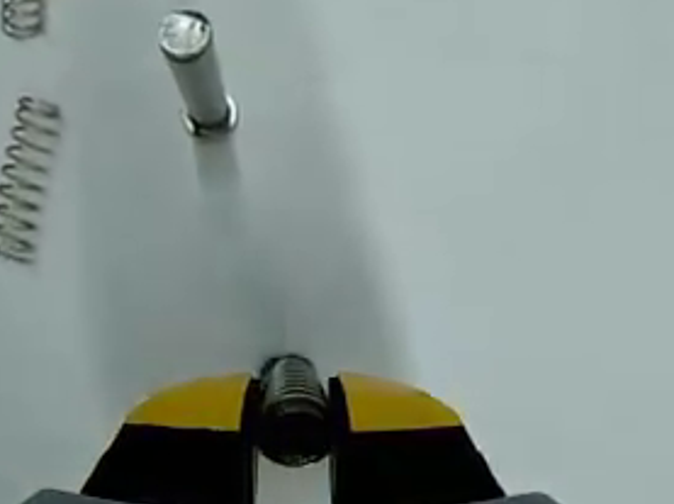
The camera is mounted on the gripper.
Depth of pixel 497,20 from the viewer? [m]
0.169 m.

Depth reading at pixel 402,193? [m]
0.158 m.

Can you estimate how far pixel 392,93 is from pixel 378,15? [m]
0.029 m.

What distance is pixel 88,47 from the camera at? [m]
0.147 m.

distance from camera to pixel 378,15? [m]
0.162 m.

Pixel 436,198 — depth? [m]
0.159 m.

